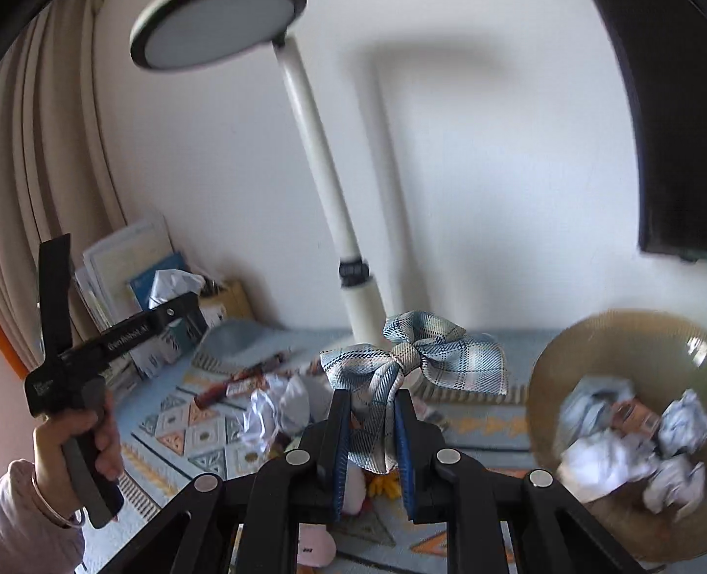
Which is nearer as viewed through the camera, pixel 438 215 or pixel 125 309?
pixel 438 215

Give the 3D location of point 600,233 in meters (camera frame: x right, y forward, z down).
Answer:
(0.284, 0.262, -0.071)

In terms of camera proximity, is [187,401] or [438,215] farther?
[187,401]

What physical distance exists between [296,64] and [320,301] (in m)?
0.353

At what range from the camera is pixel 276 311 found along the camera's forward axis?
55.0cm

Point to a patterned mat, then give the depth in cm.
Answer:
(183, 424), 36.8 cm

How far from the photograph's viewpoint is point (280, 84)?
1.146 feet

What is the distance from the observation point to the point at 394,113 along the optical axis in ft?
1.030

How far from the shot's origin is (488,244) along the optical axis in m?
0.337

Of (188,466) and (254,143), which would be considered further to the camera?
(254,143)

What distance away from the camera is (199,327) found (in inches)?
22.85

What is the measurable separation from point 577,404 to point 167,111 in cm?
76.1

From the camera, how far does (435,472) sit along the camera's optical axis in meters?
0.068

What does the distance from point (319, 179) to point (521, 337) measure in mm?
310

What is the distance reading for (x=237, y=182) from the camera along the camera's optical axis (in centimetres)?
45.5

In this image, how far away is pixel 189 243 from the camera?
579mm

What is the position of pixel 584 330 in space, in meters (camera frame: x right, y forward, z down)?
(0.230, 0.236, 0.038)

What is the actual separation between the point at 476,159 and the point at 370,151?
0.417 feet
